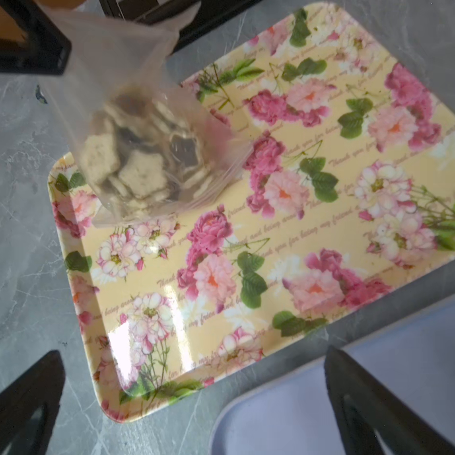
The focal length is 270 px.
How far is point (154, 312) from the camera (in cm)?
20.3
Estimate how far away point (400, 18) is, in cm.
22.6
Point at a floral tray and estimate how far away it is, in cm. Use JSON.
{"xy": [317, 227], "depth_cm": 19.0}
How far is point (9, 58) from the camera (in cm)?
10.7
